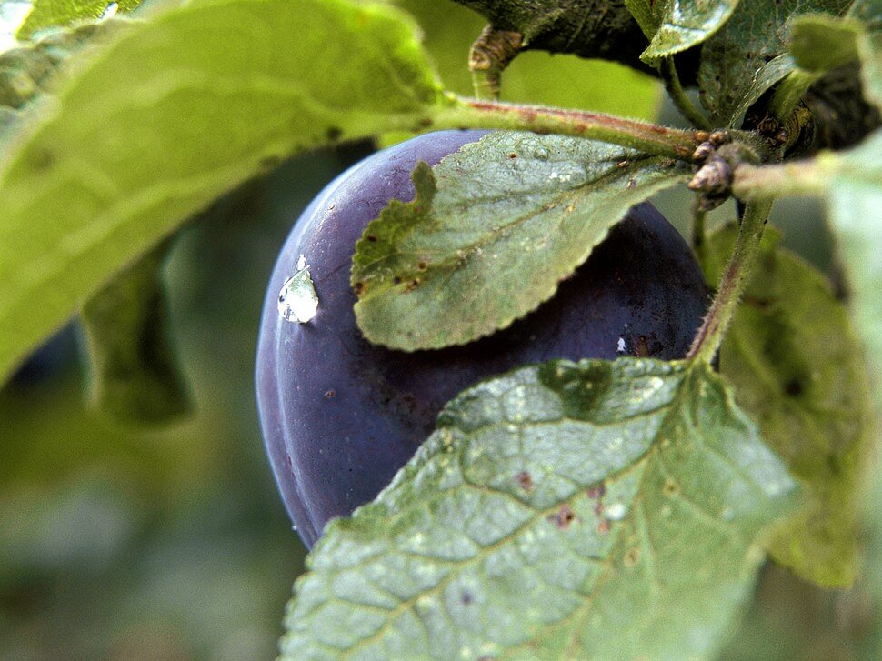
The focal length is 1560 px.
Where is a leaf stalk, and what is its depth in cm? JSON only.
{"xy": [569, 125], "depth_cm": 12.4}
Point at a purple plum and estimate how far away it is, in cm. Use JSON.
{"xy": [404, 395], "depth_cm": 13.0}
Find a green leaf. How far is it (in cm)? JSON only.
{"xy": [801, 399], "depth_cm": 16.5}
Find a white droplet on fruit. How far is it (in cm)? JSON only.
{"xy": [298, 295], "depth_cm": 13.6}
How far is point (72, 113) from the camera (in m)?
0.103
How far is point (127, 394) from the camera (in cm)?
18.4
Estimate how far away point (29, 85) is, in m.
0.128
